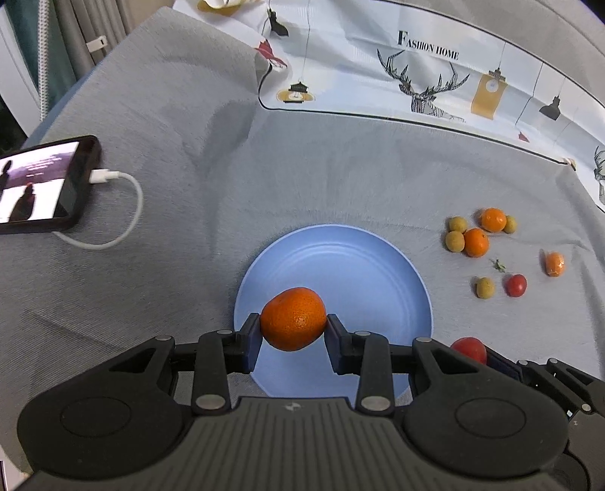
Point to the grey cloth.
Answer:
[303, 170]

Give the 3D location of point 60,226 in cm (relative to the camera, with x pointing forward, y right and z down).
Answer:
(13.7, -15.4, -1.7)

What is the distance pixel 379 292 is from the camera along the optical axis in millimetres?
287

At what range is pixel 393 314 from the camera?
0.277 metres

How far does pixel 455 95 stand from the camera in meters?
0.431

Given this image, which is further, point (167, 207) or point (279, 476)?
point (167, 207)

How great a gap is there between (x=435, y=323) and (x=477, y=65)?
1.571ft

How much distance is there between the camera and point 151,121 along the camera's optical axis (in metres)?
0.210

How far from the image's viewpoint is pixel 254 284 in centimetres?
27.0

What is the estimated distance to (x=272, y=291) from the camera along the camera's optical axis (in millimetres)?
278

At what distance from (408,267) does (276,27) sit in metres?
0.436

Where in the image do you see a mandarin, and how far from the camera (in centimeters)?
(293, 319), 12.9 centimeters

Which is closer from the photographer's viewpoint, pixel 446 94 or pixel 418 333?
pixel 418 333

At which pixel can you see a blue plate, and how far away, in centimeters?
(340, 264), 29.7 centimeters

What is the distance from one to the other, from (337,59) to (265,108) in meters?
0.172

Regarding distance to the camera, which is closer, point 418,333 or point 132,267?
point 132,267

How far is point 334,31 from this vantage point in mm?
375

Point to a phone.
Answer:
(42, 185)

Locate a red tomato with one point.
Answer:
(469, 349)

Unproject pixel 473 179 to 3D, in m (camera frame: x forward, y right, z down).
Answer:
(0.368, 0.282, -0.116)

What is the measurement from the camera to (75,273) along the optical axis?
15.1cm

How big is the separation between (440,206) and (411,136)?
131 millimetres

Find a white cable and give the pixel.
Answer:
[140,200]
